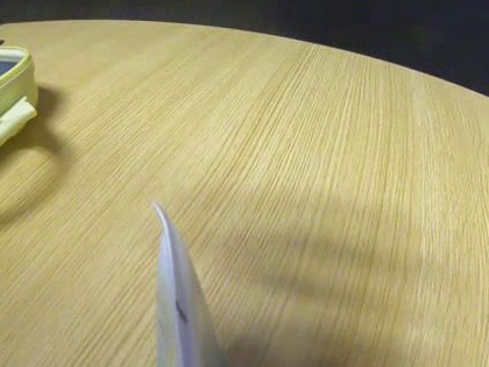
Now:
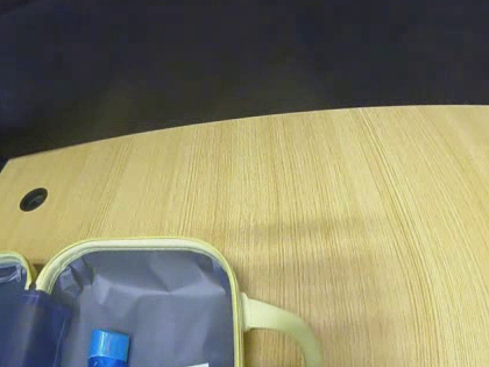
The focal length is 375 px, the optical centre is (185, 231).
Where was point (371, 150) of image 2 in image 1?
[288, 70]
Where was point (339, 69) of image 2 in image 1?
out of view
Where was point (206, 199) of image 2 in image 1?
[97, 69]
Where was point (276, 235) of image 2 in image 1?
[118, 101]
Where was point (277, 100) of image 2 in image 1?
[218, 8]
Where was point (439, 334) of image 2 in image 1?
[193, 236]
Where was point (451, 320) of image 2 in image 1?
[224, 229]
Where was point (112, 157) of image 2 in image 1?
[68, 35]
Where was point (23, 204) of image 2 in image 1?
out of view
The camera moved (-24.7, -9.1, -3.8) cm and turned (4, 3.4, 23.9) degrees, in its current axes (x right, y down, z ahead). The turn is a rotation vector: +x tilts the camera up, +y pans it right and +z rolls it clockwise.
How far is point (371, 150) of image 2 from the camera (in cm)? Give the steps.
Match in image 1: (288, 70)
Lens distortion: too large to triangulate
Estimated depth: about 45.5 cm
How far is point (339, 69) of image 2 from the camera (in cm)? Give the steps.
Match in image 1: out of view, so can't triangulate
Estimated depth: about 42.0 cm
